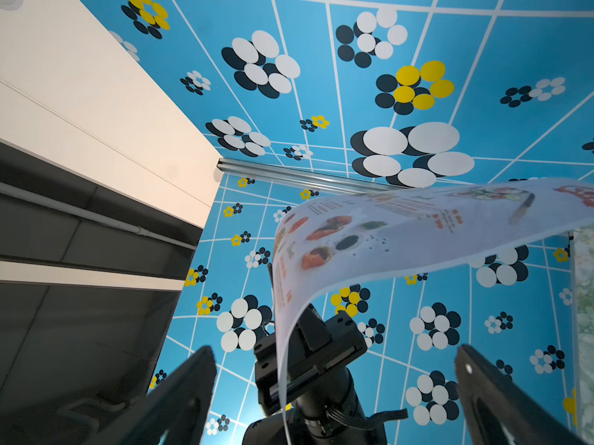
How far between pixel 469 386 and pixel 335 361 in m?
0.153

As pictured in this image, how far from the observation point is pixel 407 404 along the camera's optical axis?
0.544 m

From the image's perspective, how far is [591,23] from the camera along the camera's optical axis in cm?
21.0

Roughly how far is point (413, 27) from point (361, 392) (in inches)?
25.88

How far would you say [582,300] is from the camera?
0.421 meters

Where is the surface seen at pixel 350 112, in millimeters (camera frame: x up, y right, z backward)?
(188, 100, -444)

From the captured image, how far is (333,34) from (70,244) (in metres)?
2.543

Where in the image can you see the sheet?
(421, 227)

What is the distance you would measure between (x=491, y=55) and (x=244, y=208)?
64.6 centimetres

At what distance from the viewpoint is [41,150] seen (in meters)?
1.538

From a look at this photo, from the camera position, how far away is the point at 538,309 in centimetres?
51.3

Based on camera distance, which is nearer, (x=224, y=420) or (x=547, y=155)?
(x=547, y=155)

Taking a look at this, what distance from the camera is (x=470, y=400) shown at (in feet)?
0.259

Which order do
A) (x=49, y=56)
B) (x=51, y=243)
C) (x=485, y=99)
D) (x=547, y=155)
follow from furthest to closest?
1. (x=51, y=243)
2. (x=49, y=56)
3. (x=547, y=155)
4. (x=485, y=99)

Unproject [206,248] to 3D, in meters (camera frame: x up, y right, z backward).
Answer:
(-0.070, -0.253, -0.763)

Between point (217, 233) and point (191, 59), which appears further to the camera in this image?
point (217, 233)

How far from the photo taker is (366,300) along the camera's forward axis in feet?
2.021

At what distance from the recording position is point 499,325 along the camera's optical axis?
1.734 ft
